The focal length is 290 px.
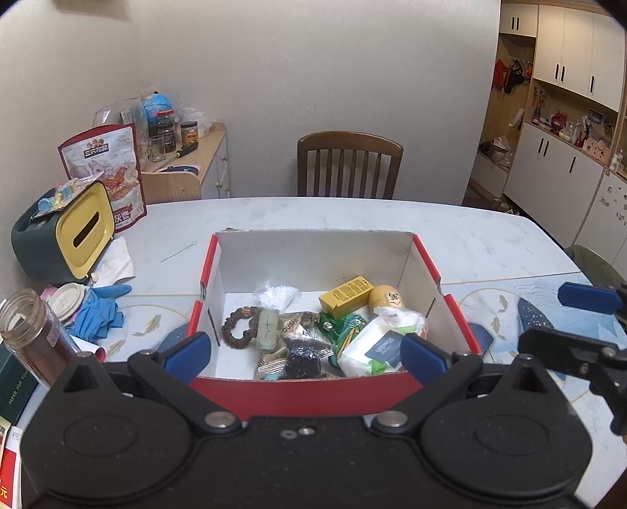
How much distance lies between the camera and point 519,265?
1.737 ft

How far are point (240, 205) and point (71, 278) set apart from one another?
370 mm

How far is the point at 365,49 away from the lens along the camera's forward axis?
853mm

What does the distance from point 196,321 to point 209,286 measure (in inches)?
2.45

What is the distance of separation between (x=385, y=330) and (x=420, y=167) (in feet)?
3.83

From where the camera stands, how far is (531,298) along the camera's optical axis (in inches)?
17.62

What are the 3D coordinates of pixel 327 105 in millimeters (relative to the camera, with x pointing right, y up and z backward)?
(31, 601, -983)

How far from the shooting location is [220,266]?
366 mm

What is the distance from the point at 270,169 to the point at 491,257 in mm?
864

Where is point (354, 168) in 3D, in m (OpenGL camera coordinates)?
(0.145, 0.396, -1.151)

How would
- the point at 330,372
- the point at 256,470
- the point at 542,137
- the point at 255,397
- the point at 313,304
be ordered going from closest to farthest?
the point at 256,470, the point at 255,397, the point at 330,372, the point at 313,304, the point at 542,137

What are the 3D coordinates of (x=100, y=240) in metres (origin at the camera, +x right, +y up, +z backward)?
(-0.370, 0.041, -0.386)

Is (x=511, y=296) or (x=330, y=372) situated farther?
(x=511, y=296)

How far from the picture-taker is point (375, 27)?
0.80 m

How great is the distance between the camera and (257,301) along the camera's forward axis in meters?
0.38

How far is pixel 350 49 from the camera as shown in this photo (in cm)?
84.6

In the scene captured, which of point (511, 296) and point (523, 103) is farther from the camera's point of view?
point (523, 103)

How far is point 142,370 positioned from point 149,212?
54.7cm

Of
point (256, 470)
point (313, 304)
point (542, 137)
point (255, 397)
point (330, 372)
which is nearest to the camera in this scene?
point (256, 470)

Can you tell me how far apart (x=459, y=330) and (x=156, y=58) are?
1197 millimetres

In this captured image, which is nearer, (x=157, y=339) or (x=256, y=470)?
(x=256, y=470)

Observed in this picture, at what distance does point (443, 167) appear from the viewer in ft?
4.19

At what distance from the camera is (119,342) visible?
28.2cm
